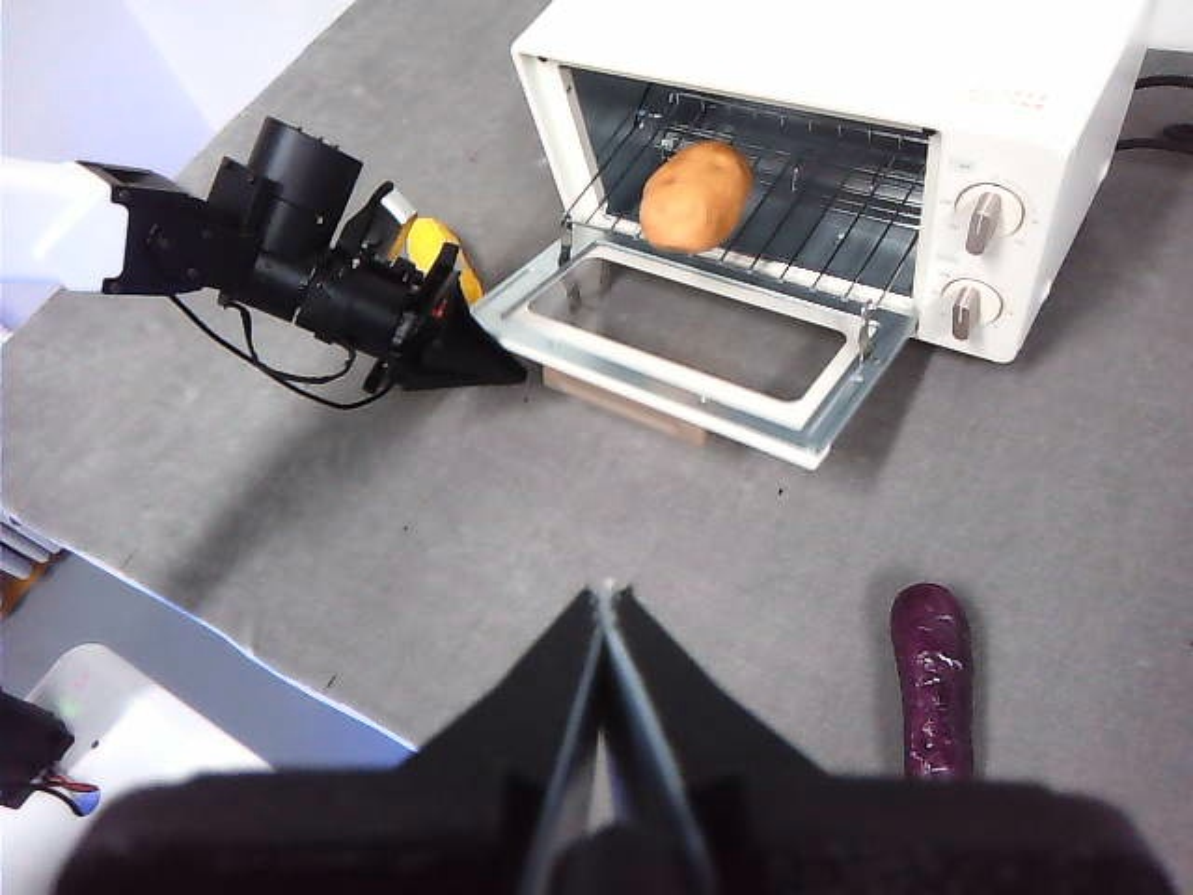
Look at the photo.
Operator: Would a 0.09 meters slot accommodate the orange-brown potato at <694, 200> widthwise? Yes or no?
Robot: yes
